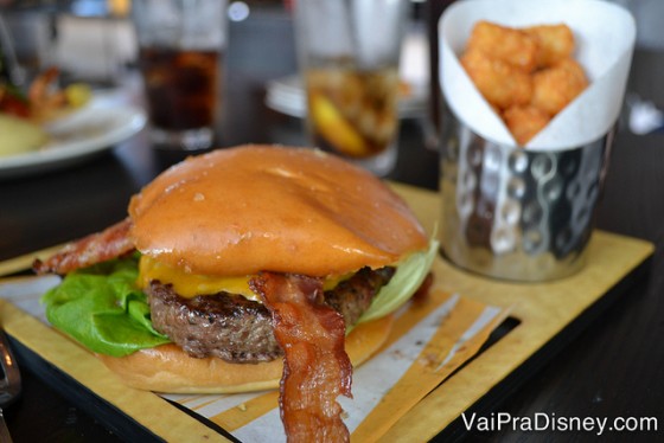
Operator: How far is the white plate @ <297, 106> from where the picture was taken? Roughly is fine.
Robot: 33 inches.
Operator: How far is the sesame-free glazed bun @ <272, 214> from where the picture was taken? Roughly is fine.
Robot: 16 inches.
Operator: How far is the beef patty @ <247, 316> from where the picture was taken? Roughly is fine.
Robot: 16 inches.
Operator: How far is the melted cheese slice @ <206, 281> from where the picture was taken? Roughly is fine.
Robot: 16 inches.
Operator: How far is the bottom bun @ <224, 372> from where the picture was taken? Roughly is fine.
Robot: 16 inches.
Operator: How far is the perforated metal cup @ <517, 205> from where the picture was taken? Roughly is fine.
Robot: 19 inches.
